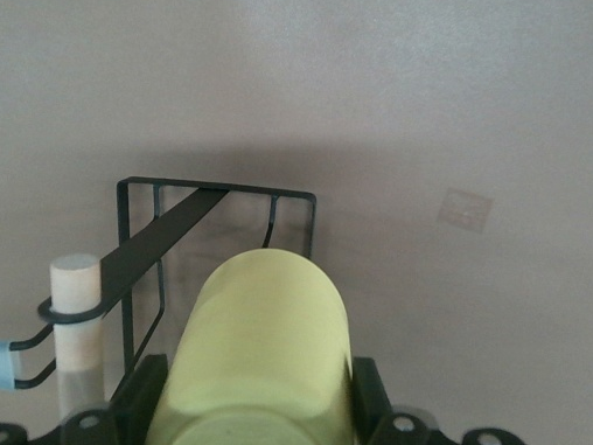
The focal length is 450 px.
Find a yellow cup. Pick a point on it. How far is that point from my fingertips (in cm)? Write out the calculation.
Where the fingertips would meet: pixel (262, 377), depth ≈ 16.4 cm
Yellow cup: pixel (255, 410), depth ≈ 10.7 cm
Ahead = object depth - fingertip depth = 10.7 - 16.4 = -5.7 cm
Right of the fingertips ≈ 0.2 cm
Down from the fingertips ≈ -1.3 cm
Distance = √(ahead² + right² + down²) = √((-5.7)² + 0.2² + (-1.3)²) = 5.8 cm
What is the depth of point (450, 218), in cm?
28.7
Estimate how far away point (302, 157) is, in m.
0.287
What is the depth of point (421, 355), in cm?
31.4
